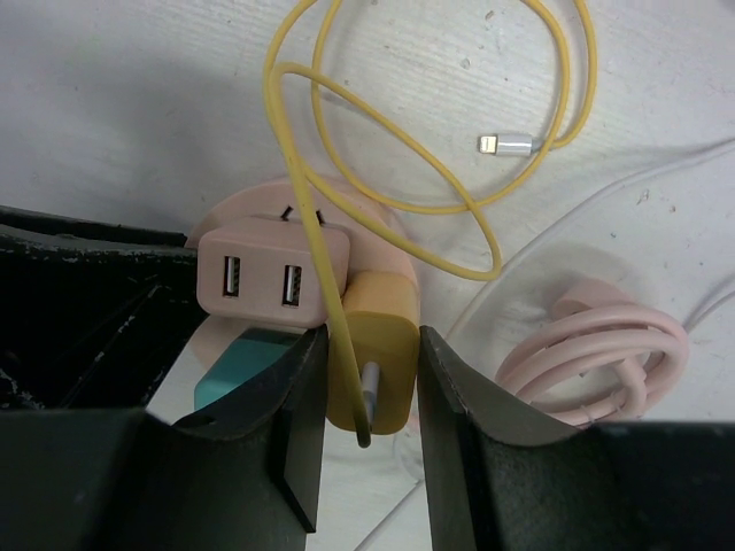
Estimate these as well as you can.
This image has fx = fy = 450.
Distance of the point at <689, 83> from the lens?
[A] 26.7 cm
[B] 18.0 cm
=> B
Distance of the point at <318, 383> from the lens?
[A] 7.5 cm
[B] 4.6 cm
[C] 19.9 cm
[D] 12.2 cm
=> D
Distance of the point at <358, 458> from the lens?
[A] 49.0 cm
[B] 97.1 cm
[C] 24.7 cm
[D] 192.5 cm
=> C
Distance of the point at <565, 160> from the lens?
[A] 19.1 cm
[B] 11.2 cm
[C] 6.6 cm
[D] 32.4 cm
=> A
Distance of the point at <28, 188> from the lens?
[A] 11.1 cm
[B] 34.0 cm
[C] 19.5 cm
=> C
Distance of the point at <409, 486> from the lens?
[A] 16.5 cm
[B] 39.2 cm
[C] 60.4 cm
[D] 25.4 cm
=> D
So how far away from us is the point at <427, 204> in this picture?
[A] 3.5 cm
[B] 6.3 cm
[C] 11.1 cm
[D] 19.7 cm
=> D
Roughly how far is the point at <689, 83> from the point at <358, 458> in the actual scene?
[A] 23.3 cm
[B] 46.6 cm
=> A
